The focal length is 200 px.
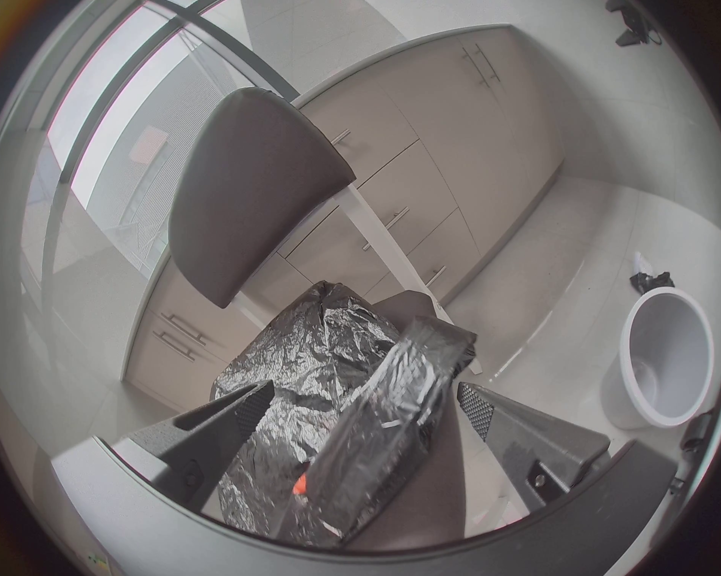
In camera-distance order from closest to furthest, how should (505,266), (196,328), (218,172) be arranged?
(218,172) → (196,328) → (505,266)

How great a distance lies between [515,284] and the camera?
0.582 meters

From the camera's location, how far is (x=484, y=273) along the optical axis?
71.1cm

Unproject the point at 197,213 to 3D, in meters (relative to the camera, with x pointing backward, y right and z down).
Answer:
(-0.239, -0.254, -0.116)

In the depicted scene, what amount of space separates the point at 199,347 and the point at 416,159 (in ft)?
2.554

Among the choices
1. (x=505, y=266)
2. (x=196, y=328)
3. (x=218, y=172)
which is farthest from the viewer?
(x=505, y=266)

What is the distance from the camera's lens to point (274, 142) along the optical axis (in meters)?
0.178

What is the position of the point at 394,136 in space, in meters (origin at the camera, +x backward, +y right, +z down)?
(-0.389, 0.080, -0.361)

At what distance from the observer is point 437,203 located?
490mm

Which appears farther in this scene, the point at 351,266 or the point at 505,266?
the point at 505,266

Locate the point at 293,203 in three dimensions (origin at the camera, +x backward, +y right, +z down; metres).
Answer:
(-0.219, -0.081, -0.103)

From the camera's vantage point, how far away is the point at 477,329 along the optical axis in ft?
1.950

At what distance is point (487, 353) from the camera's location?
52.1cm

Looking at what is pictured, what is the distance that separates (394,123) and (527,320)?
66.5cm

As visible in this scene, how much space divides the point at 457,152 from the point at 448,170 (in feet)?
0.213

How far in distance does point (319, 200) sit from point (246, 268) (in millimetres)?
172

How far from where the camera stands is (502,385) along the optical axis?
0.432 meters

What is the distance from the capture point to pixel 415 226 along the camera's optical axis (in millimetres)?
503

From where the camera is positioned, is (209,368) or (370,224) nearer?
(370,224)

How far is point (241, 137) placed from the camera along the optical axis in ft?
0.571

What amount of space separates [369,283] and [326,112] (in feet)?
1.407

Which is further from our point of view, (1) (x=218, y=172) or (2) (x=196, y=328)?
(2) (x=196, y=328)
